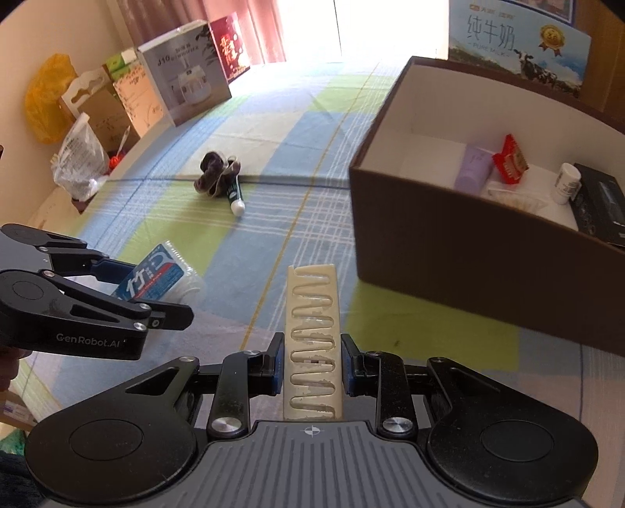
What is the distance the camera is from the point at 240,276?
265 mm

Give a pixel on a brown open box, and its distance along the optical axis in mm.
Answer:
(449, 235), 152 mm

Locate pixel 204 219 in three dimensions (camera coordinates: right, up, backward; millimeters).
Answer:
(-122, 59, -317)

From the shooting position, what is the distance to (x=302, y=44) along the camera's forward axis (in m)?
1.20

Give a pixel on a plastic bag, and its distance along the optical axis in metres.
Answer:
(78, 160), 0.825 metres

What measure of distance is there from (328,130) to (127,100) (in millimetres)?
1022

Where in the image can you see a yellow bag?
(47, 97)

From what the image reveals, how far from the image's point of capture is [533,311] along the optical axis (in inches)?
6.62

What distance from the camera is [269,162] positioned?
35.3 centimetres

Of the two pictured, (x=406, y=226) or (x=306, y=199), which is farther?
(x=306, y=199)

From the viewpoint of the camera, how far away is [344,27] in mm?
1165

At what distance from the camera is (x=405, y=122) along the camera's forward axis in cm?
27.6

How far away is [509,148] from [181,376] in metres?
0.37

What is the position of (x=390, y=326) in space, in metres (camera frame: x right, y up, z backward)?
(0.061, -0.042, -0.216)

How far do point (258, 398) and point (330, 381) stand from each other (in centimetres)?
11.0

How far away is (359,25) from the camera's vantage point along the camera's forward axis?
114.0cm

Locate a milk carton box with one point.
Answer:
[519, 43]

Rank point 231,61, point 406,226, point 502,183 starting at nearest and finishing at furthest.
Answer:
point 406,226 → point 502,183 → point 231,61

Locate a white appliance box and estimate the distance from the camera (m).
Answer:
(184, 90), 0.431 m

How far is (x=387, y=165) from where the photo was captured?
231 mm

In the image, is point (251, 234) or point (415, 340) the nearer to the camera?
point (415, 340)

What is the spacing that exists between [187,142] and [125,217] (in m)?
0.17
